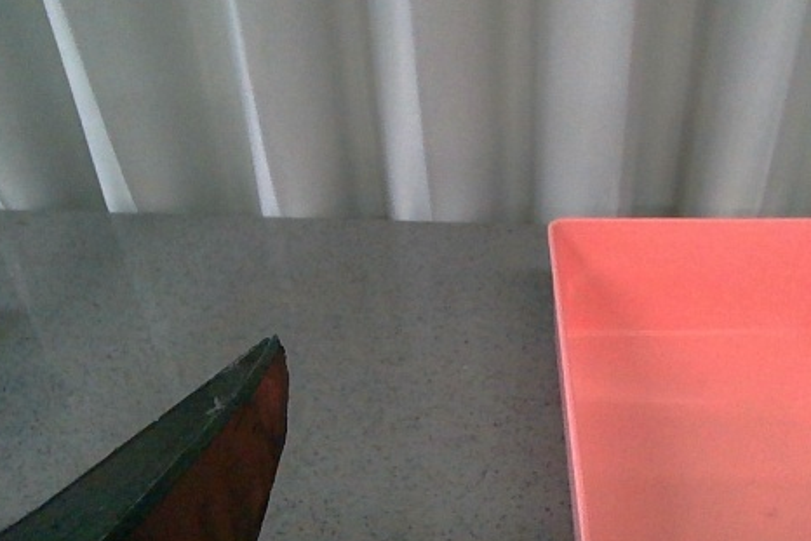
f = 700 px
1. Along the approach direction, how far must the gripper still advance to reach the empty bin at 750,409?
Approx. 10.7 in.
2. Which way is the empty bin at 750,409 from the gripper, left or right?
For the empty bin at 750,409, it's right.
